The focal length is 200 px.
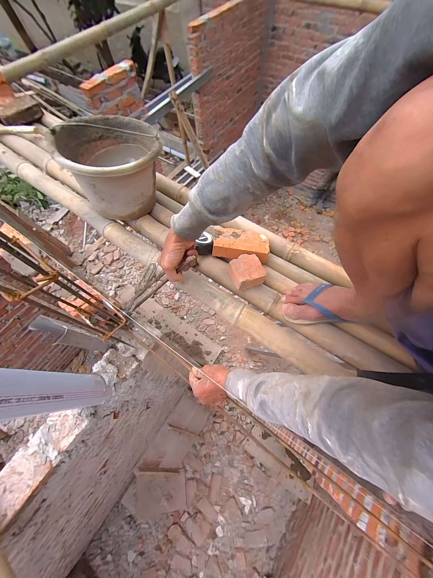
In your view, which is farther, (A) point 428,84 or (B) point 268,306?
(B) point 268,306

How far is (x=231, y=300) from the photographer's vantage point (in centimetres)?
52.9

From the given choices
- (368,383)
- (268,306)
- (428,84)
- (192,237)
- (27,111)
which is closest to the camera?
(428,84)

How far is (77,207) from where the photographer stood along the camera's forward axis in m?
0.693

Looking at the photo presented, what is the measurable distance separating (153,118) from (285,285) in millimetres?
2403

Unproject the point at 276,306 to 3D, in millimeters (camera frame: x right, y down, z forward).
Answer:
(157, 45, 526)

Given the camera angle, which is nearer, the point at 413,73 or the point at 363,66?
the point at 413,73

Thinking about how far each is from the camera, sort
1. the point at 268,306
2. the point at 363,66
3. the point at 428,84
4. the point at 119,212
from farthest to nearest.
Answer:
the point at 119,212
the point at 268,306
the point at 363,66
the point at 428,84

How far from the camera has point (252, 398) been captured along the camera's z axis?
384 millimetres

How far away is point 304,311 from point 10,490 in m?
0.824

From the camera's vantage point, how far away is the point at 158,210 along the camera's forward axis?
0.692 meters

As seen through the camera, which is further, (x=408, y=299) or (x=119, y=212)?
(x=119, y=212)

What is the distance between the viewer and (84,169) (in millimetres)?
452

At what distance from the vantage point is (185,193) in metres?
0.725

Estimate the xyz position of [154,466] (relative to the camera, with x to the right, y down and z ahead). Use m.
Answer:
(-0.624, 1.790, 2.047)

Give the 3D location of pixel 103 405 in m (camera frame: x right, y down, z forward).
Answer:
(-0.326, 0.335, 0.584)

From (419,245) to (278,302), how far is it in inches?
14.09

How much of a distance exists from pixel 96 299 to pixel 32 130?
90.5 centimetres

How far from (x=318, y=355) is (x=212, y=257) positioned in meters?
0.367

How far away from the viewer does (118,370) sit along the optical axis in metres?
0.578

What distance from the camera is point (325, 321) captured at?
50.1 cm

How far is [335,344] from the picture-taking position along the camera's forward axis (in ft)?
1.649

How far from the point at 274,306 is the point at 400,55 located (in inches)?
17.18
